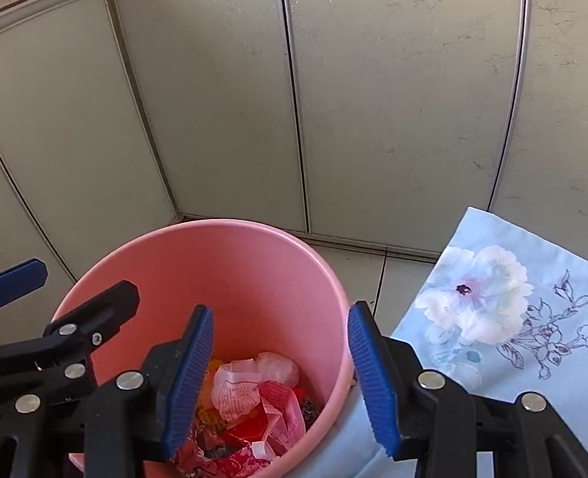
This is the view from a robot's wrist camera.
The surface at (512,173) or the surface at (442,24): which one is farther away from the camera? Answer: surface at (512,173)
Range to the surface at (494,164)? Report lengths in m. A rough figure will do. Answer: 0.59
Is the surface at (415,223) more remote from the camera than the surface at (493,108)? Answer: Yes
Please give distance of the surface at (369,362) from the surface at (494,164). Report lengths in m. A rough figure will do. Answer: 0.64
